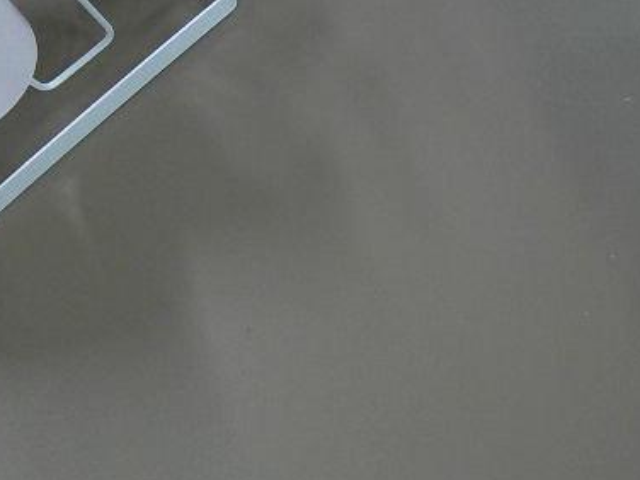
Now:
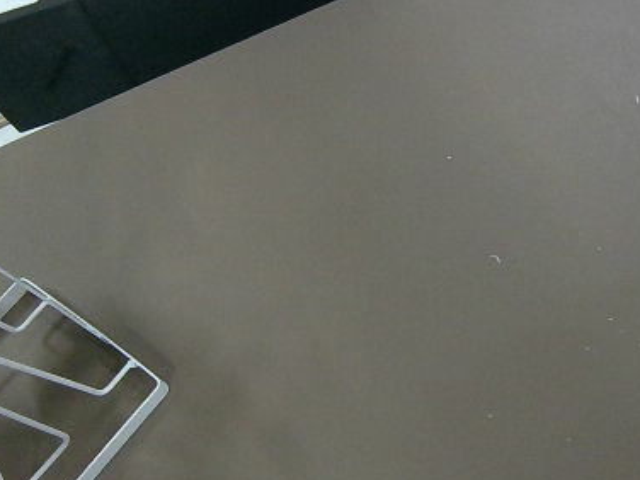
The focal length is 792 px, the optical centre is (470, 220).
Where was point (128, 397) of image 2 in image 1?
[186, 4]
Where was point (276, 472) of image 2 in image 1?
[359, 118]
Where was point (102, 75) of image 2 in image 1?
out of view
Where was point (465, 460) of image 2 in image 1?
[588, 143]
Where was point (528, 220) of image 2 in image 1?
out of view
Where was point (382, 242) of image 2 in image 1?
out of view
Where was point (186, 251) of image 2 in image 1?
out of view
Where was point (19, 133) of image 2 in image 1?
out of view
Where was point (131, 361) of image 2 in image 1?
out of view
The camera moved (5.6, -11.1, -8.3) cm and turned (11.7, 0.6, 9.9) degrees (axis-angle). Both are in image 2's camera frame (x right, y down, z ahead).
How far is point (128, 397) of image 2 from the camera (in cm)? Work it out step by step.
Match in image 1: (186, 4)
Lens distortion: small
Corrected for the turn = (186, 4) rotated by (-11.7, -0.6, -9.9) degrees = (166, 220)
Parallax in y = 220 − 397 = -177 px
Pixels from centre = 220 − 220 = 0 px
Depth = (focal length × move down − pixels from centre × move ahead) / parallax = (792 × (-11.1) − 0 × (-8.3)) / (-177) = (-8791.2 − 0) / (-177) = -8791.2 / (-177) = 49.7 cm
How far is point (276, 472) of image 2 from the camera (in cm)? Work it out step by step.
Match in image 1: (359, 118)
Lens distortion: small
Corrected for the turn = (359, 118) rotated by (-11.7, -0.6, -9.9) degrees = (349, 301)
Parallax in y = 301 − 472 = -171 px
Pixels from centre = 301 − 220 = 81 px
Depth = (focal length × move down − pixels from centre × move ahead) / parallax = (792 × (-11.1) − 81 × (-8.3)) / (-171) = (-8791.2 − (-672.3)) / (-171) = -8118.9 / (-171) = 47.5 cm
